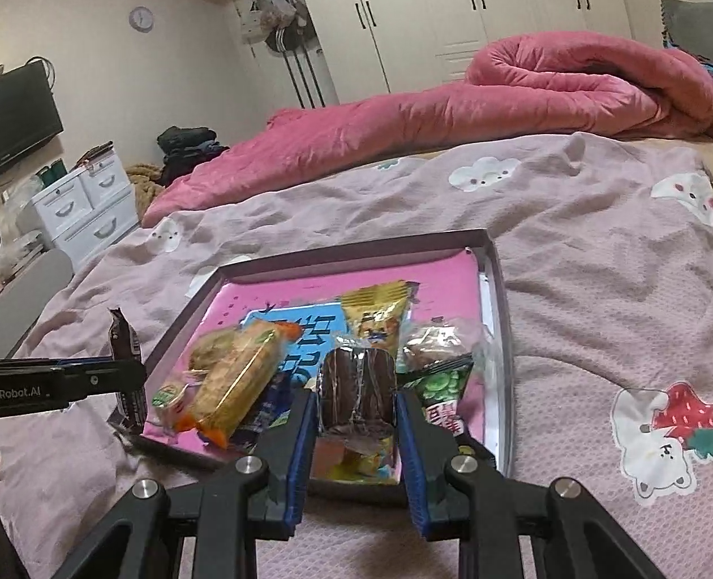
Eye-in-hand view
### Tell me how far it is between the spot at pixel 153,147 and the spot at pixel 444,18. Give it in centimeters.
around 218.2cm

### Which is nearest the camera out of the brown wrapped chocolate cake and the spot at pixel 268,41?
the brown wrapped chocolate cake

### Give me the range from the camera to the spot at pixel 308,227. Give it in centimeters.
around 44.8cm

